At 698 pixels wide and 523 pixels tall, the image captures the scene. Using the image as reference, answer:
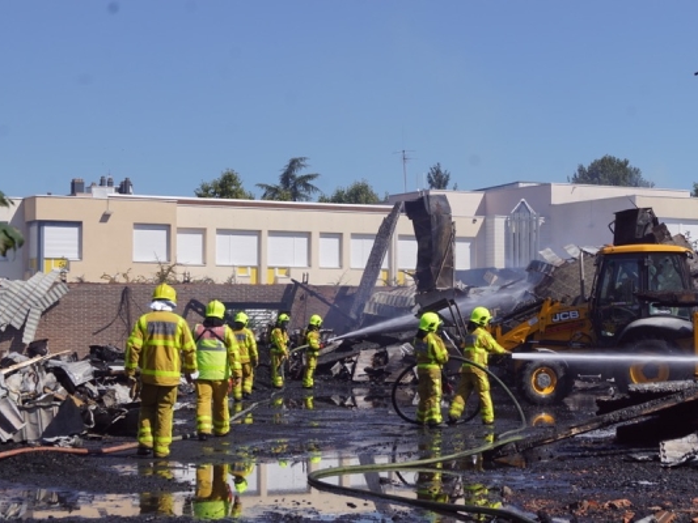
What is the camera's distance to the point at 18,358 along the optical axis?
863 inches

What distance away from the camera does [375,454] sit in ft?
42.1

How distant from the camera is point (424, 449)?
13.2 meters

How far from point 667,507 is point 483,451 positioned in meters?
3.47

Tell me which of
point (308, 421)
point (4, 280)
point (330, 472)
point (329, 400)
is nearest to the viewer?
point (330, 472)

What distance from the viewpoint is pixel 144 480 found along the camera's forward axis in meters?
10.4

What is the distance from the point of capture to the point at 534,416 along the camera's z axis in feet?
56.9

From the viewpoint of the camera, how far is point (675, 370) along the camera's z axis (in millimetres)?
18813

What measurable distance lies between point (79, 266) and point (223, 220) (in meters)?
7.01

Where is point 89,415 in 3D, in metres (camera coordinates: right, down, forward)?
(-3.33, 1.98, 14.00)

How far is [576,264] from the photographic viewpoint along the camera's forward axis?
2919 cm

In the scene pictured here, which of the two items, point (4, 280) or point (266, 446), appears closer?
point (266, 446)

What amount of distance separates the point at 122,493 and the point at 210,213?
41.6m

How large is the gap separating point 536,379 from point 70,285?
22284 mm

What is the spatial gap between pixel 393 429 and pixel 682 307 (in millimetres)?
6651

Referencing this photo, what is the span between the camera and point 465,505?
8.79m

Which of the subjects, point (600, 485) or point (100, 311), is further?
point (100, 311)

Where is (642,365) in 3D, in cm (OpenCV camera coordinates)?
(510, 181, 1889)

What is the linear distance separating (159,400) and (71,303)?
87.5 ft

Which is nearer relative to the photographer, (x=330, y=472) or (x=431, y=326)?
(x=330, y=472)

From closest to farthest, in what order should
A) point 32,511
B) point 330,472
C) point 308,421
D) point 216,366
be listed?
point 32,511 < point 330,472 < point 216,366 < point 308,421

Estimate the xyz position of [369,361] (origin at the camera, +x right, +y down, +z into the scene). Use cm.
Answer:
(53, 253, 2753)

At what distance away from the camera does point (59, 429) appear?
43.4 ft
